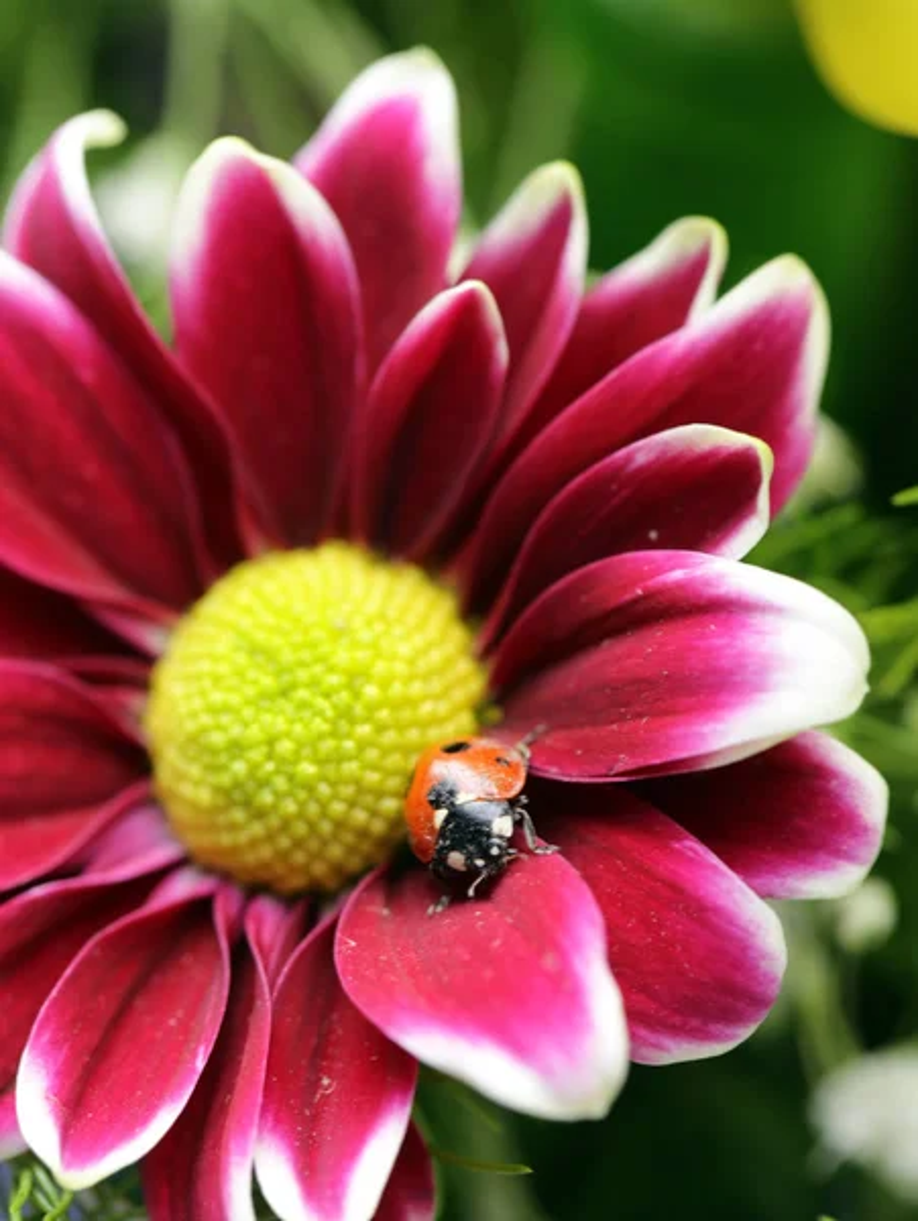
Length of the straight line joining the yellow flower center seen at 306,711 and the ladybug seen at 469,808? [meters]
0.014 m.
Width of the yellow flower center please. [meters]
0.016 m.
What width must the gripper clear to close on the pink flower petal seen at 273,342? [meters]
0.008 m.
